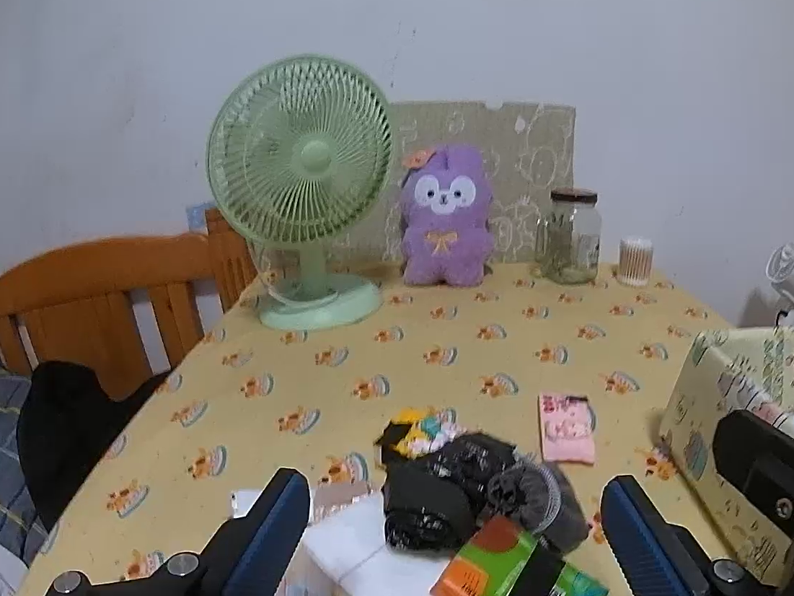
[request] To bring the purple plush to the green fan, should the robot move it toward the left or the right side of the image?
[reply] Left
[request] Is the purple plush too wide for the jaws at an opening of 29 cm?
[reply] No
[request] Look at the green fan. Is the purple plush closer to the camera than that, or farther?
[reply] Farther
